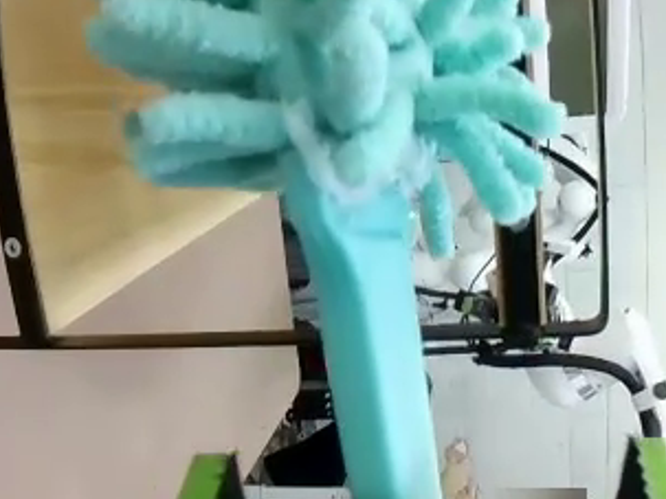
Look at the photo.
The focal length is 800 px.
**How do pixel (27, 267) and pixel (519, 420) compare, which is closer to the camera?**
Pixel (27, 267).

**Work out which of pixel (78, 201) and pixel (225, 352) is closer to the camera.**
Pixel (78, 201).

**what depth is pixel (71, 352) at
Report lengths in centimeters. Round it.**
58 centimeters.

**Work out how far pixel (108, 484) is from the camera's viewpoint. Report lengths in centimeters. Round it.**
61 centimeters.

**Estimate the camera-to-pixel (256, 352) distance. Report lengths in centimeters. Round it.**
99 centimeters.

